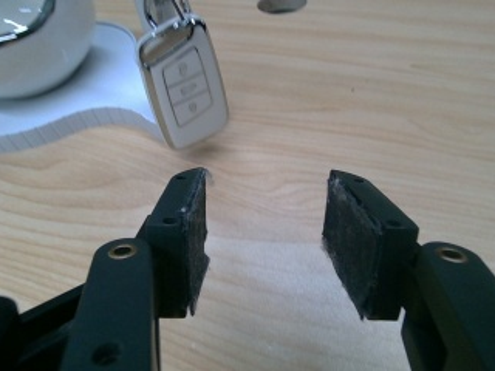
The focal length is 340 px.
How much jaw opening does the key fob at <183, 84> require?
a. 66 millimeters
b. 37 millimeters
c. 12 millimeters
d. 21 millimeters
b

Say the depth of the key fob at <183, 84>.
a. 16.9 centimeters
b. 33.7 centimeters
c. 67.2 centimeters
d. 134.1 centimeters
a

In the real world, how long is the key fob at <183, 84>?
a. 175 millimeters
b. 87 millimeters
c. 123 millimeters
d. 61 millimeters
d

